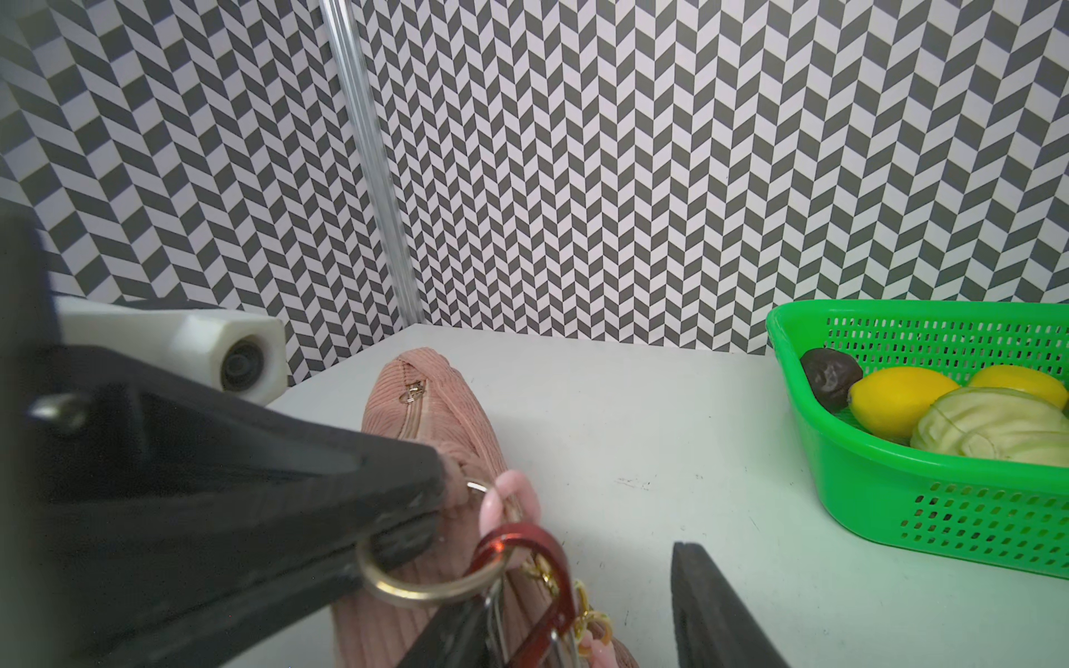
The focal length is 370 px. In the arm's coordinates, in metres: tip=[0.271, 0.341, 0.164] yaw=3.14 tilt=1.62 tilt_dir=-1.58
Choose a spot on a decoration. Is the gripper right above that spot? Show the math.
Decoration: pixel (544, 555)
Where the gripper would land: (560, 560)
Error right in the picture ≈ -0.003 m
Error up in the picture ≈ -0.003 m
Picture right, in the arm's axes = (cos(yaw), sin(yaw)) = (cos(3.14), sin(3.14)) = (-1.000, 0.002)
Picture up, in the arm's axes = (-sin(yaw), cos(yaw)) = (-0.002, -1.000)
Move = error right · picture right + error up · picture up = -0.003 · (-1.000, 0.002) + (-0.003) · (-0.002, -1.000) = (0.003, 0.003) m
Target = tip + move = (0.271, 0.341) + (0.003, 0.003) = (0.274, 0.344) m
Length of the move = √(0.003² + 0.003²) = 0.004 m
Lined up (within 0.02 m)? 0.004 < 0.02, so yes
